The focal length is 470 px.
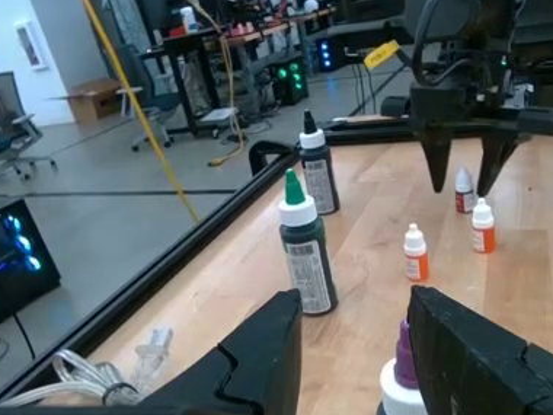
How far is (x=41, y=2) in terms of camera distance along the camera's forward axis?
504.8 centimetres

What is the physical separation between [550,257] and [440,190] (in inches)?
5.86

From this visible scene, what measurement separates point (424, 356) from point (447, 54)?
0.386 metres

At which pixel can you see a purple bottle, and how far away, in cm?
(403, 386), 20.9 cm

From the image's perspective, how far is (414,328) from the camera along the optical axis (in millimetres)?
99

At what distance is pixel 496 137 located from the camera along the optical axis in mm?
425

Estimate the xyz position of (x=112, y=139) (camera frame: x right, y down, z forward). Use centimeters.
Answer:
(-176.9, -74.0, 524.6)

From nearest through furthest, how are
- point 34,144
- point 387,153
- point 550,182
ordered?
1. point 550,182
2. point 387,153
3. point 34,144

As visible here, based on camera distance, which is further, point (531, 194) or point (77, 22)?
point (77, 22)

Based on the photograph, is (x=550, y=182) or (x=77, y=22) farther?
(x=77, y=22)

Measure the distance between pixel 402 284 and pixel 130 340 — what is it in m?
0.237

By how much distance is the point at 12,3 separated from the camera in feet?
16.411

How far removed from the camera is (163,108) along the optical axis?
4.551 m

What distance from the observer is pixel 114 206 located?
328.3 cm

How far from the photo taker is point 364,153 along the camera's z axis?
72.2cm

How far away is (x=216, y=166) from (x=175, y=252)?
305.7cm

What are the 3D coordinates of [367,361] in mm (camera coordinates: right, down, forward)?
(64, 108, 324)

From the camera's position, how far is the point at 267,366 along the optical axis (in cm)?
6.8
